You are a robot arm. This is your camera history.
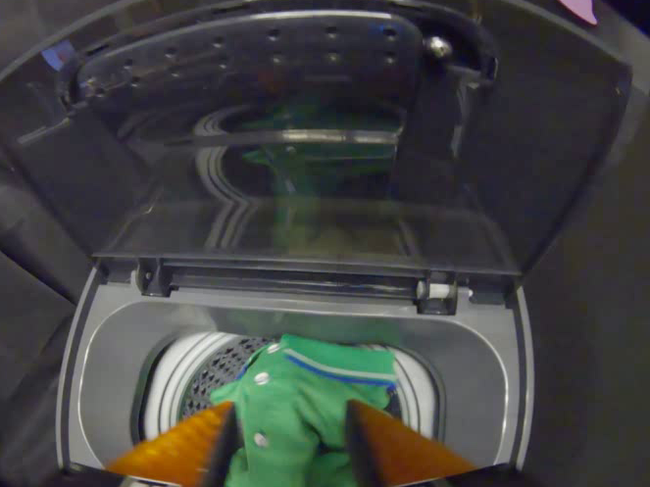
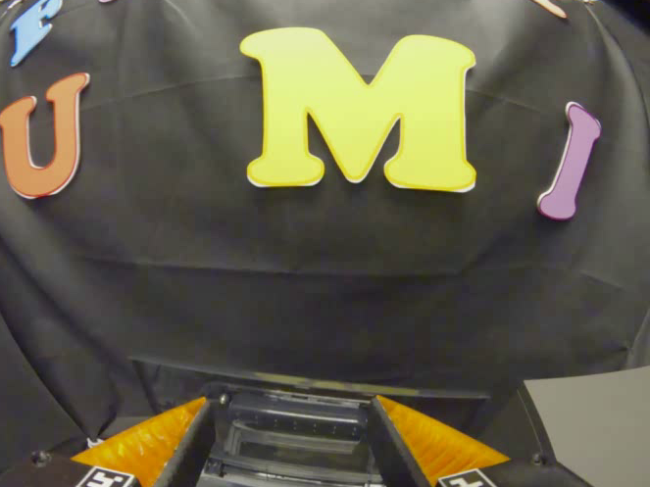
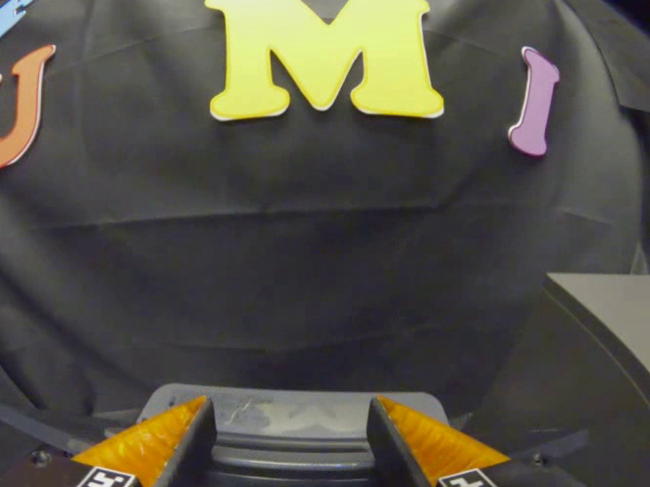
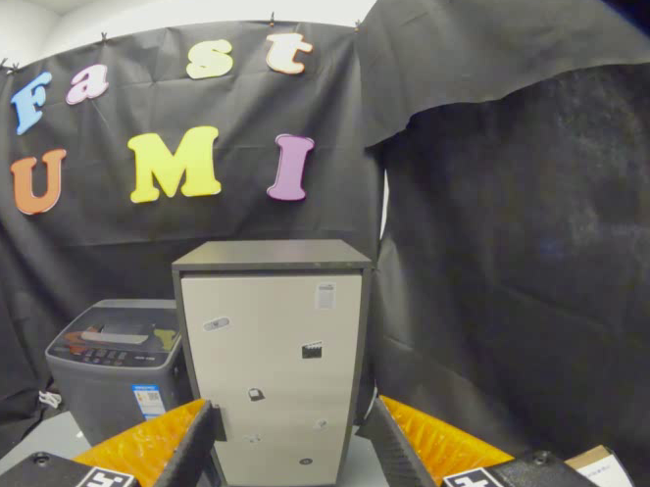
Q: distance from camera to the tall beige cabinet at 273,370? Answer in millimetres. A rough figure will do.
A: Depth: 611 millimetres.
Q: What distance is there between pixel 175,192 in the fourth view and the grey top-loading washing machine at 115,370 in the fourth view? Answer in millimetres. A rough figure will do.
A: I get 779 millimetres.
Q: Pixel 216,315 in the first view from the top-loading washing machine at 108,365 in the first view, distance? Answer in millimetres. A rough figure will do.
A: Roughly 121 millimetres in a straight line.
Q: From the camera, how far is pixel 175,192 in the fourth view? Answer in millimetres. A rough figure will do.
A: 1101 millimetres or so.
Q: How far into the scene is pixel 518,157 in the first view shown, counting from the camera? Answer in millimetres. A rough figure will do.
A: Estimated at 129 millimetres.
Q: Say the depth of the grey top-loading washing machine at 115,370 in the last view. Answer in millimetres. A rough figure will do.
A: It's about 550 millimetres away.
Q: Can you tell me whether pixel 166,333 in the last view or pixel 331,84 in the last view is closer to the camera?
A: Should be pixel 166,333 in the last view.
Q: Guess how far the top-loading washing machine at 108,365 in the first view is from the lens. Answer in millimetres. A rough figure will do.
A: The camera is 220 millimetres from the top-loading washing machine at 108,365 in the first view.
